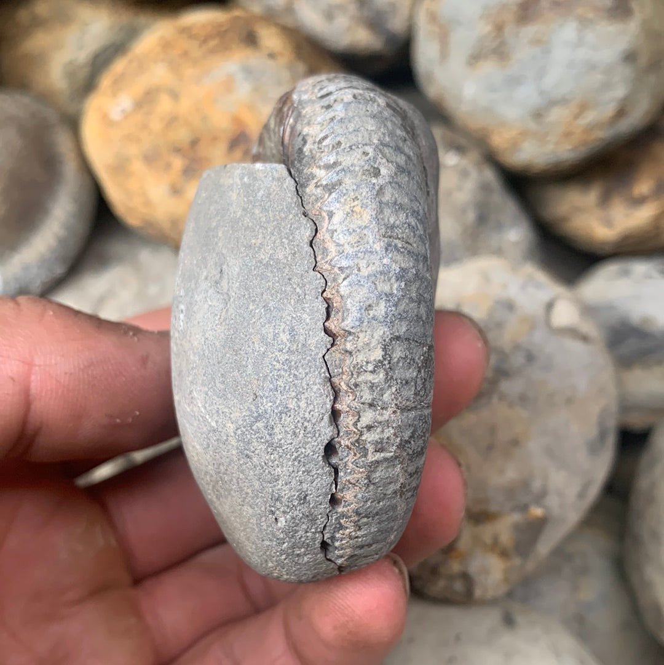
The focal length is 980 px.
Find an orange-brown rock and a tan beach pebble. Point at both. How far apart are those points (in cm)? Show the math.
Orange-brown rock: at (187, 109), depth ≈ 21.7 cm
Tan beach pebble: at (522, 429), depth ≈ 19.2 cm
Difference in the image plane ≈ 9.7 cm
Depth difference = 21.7 - 19.2 = 2.5 cm
Straight-line distance = sqrt(difference in the image plane^2 + depth difference^2) = sqrt(9.7^2 + 2.5^2) = 10.0 cm
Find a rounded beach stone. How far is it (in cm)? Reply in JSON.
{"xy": [311, 331], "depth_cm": 12.9}
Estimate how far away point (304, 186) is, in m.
0.134
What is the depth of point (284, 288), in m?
0.131
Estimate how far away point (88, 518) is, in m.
0.177
